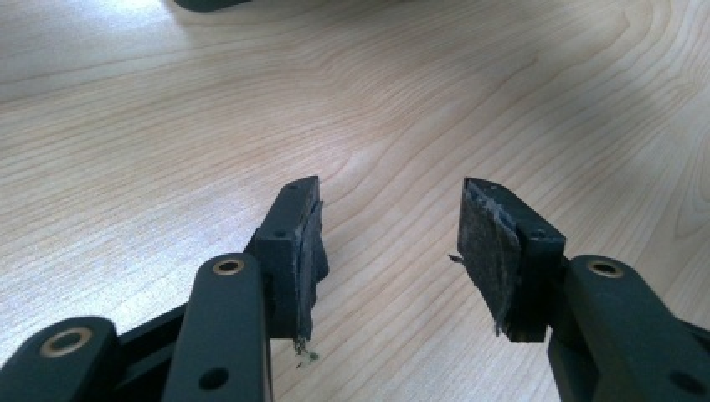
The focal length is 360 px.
By how much does the camera's distance to the spot at pixel x=501, y=86 exceed its distance to the spot at pixel x=345, y=257, in millimeters? Number only.
Answer: 69
What depth would a depth sensor at the camera report for the spot at pixel x=516, y=108, in millimeters? Number only.
Answer: 204
Looking at this photo, what's the depth of the spot at pixel x=481, y=164, in millimeters? Number only.
Answer: 178
From this vantage point, how far off is the spot at pixel x=416, y=275, in millimeters? Number only.
Answer: 144
I'd like the distance from the camera to the spot at pixel x=570, y=124. (in millimeters) Number only.
Answer: 212
Guess how far the spot at pixel x=385, y=285 is from the lens. (in millimeters) Number only.
Answer: 139
